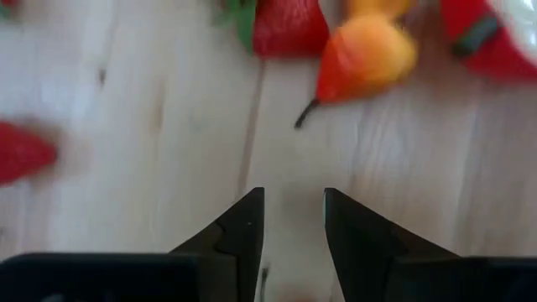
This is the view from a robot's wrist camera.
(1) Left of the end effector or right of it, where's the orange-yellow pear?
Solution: Right
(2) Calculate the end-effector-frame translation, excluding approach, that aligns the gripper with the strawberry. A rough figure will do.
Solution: 5 millimeters left / 64 millimeters up
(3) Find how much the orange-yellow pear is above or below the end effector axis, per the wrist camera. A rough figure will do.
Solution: 54 millimeters up
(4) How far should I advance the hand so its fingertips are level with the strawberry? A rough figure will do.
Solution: Approx. 6 millimeters
